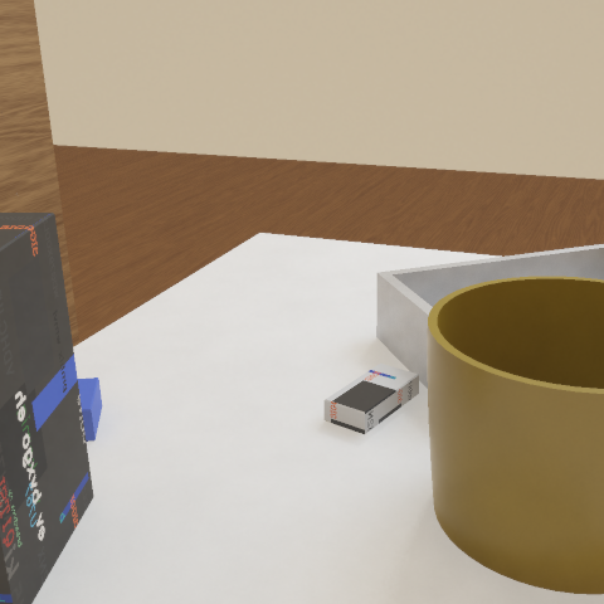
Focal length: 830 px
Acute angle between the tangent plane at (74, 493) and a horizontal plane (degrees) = 90
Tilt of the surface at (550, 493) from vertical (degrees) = 3
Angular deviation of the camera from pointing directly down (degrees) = 69
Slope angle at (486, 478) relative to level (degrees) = 87
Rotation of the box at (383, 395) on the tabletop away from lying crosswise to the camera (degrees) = 52
